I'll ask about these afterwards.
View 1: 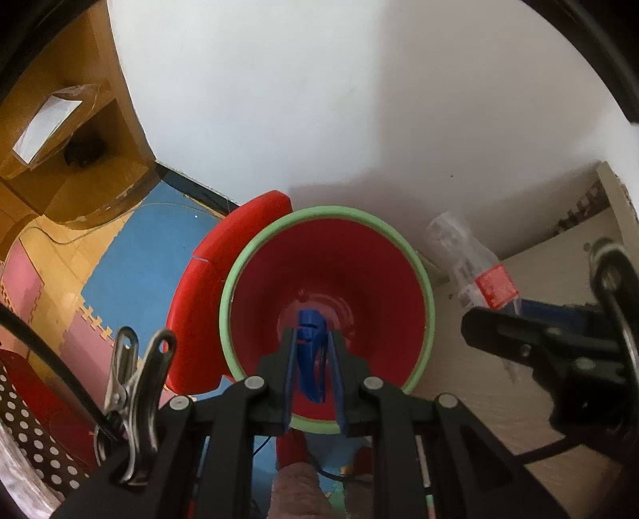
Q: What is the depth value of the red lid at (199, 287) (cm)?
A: ~23.9 cm.
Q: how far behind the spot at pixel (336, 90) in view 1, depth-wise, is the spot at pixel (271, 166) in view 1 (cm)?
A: ~20.1 cm.
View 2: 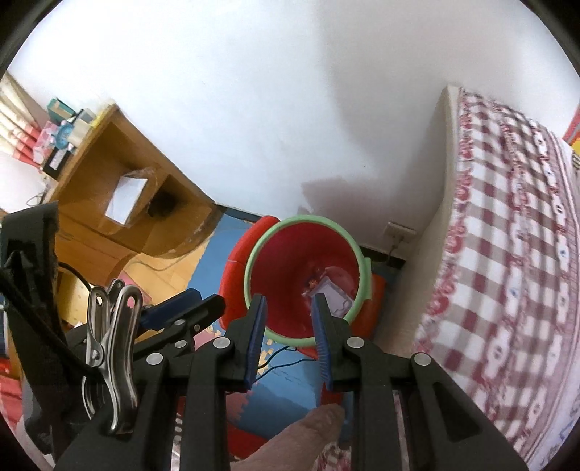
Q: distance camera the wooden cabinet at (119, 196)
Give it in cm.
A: ~78.8 cm.
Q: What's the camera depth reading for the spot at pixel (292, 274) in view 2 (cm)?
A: ~59.8 cm.
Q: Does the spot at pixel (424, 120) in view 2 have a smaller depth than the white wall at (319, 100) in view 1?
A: Yes.
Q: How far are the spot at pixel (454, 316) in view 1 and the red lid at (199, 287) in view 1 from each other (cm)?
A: ~38.9 cm.
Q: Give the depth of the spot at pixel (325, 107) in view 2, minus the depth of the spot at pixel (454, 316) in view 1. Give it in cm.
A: -8.1 cm.
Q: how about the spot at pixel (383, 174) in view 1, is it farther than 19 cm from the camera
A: Yes.
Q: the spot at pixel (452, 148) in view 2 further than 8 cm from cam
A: Yes.
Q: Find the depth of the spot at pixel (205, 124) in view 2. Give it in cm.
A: ~43.7 cm.
